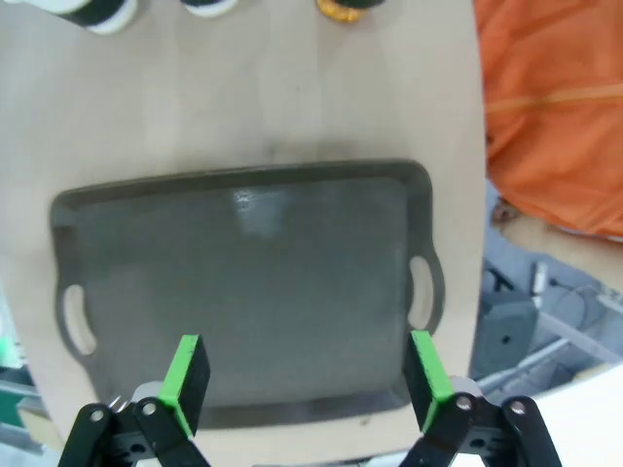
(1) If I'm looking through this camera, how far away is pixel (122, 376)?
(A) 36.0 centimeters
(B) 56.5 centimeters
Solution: A
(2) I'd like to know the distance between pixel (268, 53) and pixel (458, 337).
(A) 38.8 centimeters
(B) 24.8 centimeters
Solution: A
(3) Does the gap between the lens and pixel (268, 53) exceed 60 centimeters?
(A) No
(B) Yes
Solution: A
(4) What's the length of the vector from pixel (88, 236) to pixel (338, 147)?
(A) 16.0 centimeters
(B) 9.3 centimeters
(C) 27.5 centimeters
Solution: C
